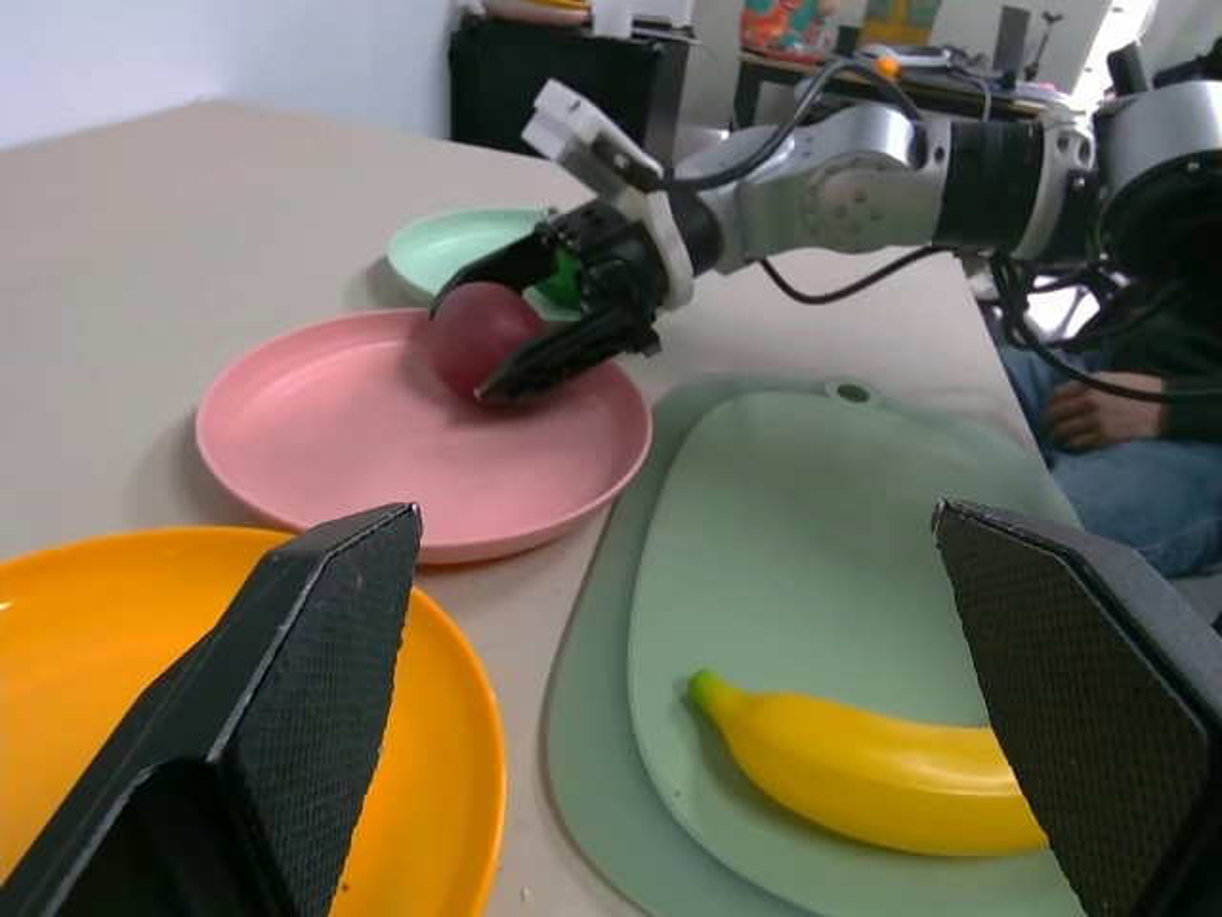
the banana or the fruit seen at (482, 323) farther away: the fruit
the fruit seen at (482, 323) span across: 2.2 inches
